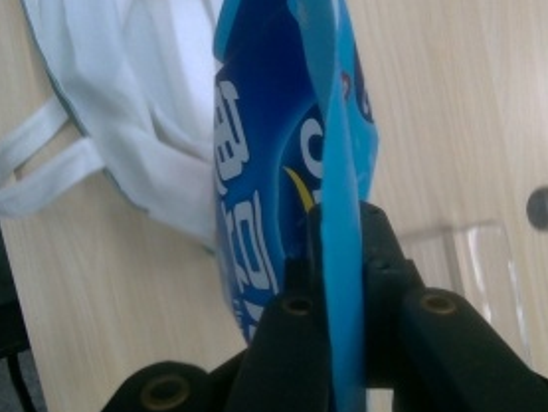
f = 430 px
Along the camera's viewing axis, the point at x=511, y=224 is 432 millimeters out.
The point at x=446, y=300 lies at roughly 71 millimeters from the camera.
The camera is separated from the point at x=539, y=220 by 437 millimeters.
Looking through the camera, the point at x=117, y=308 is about 381 millimeters away.
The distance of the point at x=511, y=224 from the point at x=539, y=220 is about 34 millimeters.
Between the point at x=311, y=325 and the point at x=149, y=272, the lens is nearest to the point at x=311, y=325.
